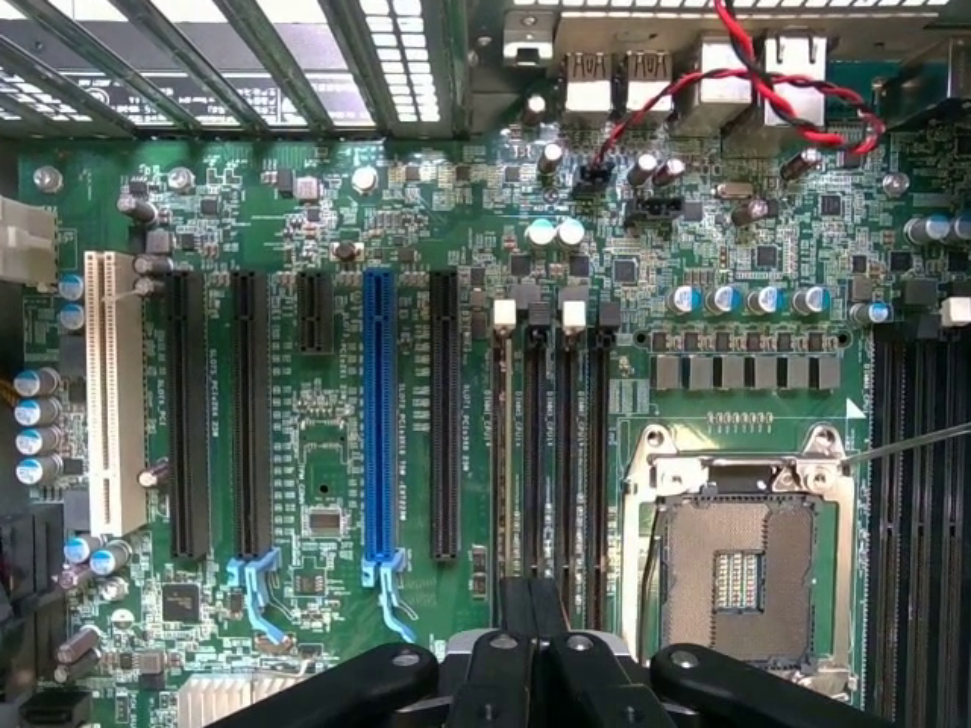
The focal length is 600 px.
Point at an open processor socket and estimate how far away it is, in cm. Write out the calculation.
Location: (742, 571)
Endpoints: (624, 559), (851, 559)
Span in pixels = 851 - 624 = 227 px
Actual span ≈ 7.6 cm
Depth = focal length * actual span / span in pixels = 600 * 7.6 / 227 = 20.1 cm
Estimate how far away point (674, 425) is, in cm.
19.5
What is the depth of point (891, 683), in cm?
19.7
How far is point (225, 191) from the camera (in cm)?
19.1
